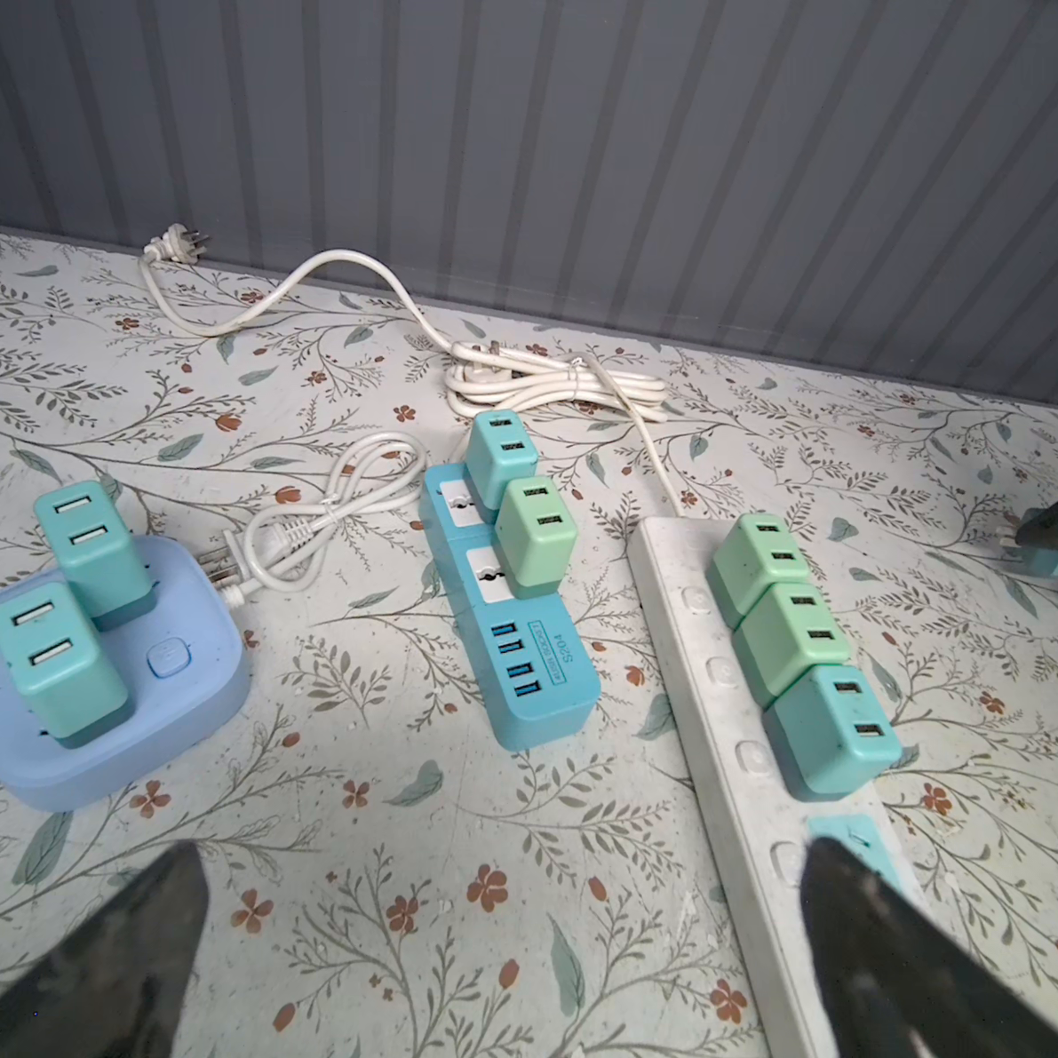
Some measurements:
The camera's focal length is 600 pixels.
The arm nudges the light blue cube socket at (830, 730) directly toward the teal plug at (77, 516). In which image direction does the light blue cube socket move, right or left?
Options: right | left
left
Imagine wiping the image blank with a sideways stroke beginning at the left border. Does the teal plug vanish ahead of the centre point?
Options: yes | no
yes
